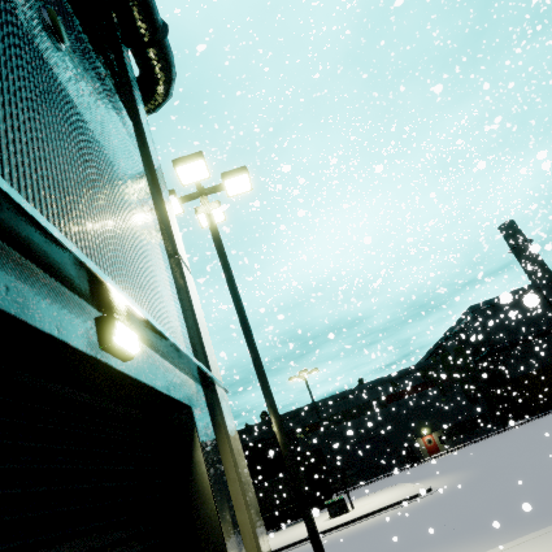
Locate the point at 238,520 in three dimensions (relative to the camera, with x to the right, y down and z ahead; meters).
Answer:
(-0.54, 3.49, 5.78)

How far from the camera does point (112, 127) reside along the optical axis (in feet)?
22.9

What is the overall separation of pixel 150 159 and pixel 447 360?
53.8 metres

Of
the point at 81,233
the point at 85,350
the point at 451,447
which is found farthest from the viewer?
the point at 451,447

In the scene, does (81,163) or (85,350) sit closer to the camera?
(85,350)

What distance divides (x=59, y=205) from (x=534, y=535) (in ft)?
39.9

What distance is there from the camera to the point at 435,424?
2016 inches

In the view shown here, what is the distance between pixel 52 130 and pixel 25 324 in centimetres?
243

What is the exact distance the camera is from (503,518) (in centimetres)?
1310

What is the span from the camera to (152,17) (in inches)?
395

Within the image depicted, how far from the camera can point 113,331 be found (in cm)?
336

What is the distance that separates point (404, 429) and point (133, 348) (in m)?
53.9

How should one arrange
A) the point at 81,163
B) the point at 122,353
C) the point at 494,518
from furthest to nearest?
1. the point at 494,518
2. the point at 81,163
3. the point at 122,353

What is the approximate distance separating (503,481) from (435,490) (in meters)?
5.51

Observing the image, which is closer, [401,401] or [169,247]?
[169,247]

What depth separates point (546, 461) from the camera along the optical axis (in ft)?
65.5

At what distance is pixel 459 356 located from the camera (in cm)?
5431

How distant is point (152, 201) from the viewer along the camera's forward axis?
27.3 feet

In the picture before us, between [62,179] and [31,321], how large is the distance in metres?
1.85

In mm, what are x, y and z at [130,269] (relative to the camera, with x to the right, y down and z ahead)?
(-1735, -65, 5001)

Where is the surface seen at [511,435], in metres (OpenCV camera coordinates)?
(23.37, 15.96, 40.21)

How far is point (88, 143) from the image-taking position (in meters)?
5.19

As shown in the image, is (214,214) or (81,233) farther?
(214,214)
